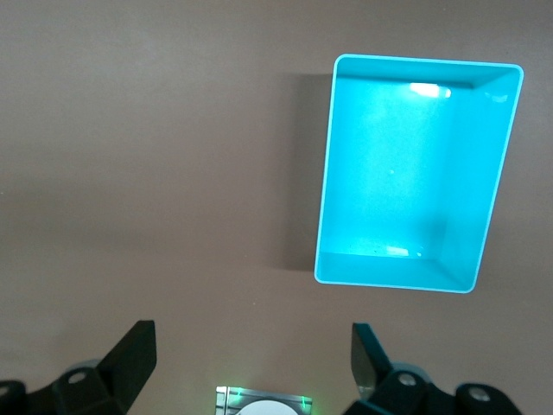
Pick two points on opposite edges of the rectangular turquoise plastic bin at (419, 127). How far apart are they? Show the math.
Real size ≈ 24.6 cm
Edges: (326, 164), (499, 181)
Size in the image = √((499 - 326)² + (181 - 164)²) = 174 px
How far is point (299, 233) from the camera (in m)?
0.590
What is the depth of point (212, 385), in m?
0.678
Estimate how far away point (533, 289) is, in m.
0.596
